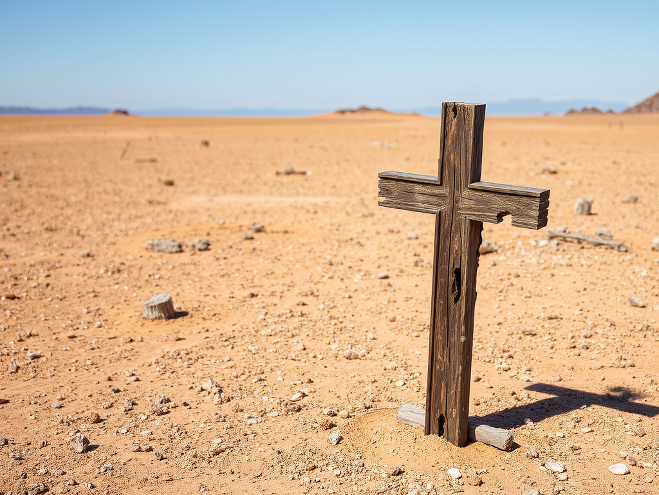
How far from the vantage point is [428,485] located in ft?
13.8

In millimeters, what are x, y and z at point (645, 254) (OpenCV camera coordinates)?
(5462, 128, 9610)

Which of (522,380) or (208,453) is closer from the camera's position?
(208,453)

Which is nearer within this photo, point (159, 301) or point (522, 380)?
point (522, 380)

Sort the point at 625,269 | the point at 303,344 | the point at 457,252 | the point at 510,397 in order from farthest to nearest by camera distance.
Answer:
the point at 625,269 → the point at 303,344 → the point at 510,397 → the point at 457,252

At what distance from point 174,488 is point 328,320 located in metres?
3.52

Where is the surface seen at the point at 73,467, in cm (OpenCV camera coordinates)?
(-204, 175, 457)

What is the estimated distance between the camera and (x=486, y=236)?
37.1 ft

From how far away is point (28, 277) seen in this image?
30.9ft

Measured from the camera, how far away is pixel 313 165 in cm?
2371

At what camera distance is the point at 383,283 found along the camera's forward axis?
8813 mm

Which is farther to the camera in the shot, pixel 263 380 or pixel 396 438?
pixel 263 380

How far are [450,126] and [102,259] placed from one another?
26.5 ft

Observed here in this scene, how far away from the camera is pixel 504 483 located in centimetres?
421

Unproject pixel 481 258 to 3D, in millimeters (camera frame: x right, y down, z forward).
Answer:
(2680, 186, 9864)

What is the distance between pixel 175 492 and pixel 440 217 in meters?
2.90

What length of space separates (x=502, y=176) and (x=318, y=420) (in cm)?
1621

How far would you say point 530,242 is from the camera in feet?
34.3

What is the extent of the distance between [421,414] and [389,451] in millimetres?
462

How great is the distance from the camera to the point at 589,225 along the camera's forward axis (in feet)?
38.7

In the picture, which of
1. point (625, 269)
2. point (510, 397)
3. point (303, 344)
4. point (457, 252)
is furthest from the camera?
point (625, 269)

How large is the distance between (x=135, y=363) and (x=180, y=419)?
60.2 inches

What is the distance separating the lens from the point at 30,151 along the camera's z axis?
30750mm
